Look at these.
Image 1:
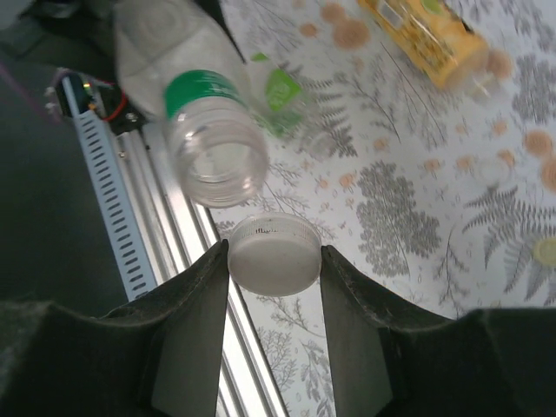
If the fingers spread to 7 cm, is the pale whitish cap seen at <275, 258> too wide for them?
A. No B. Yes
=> A. No
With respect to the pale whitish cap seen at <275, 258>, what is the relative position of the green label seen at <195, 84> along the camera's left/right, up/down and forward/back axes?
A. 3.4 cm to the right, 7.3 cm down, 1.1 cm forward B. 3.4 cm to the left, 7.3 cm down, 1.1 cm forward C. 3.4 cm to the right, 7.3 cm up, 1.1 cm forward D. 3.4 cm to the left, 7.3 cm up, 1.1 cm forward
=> D. 3.4 cm to the left, 7.3 cm up, 1.1 cm forward
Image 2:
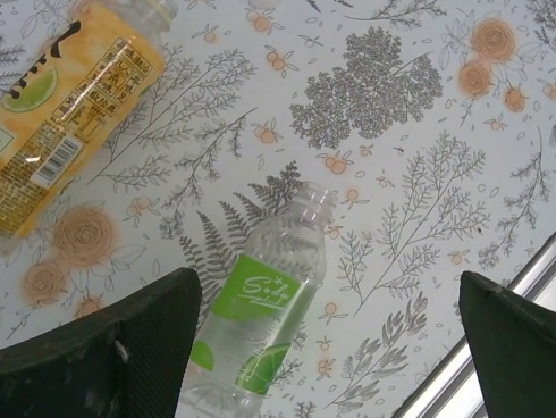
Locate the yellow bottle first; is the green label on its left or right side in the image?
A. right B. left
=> A. right
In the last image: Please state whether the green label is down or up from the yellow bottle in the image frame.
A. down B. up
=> A. down
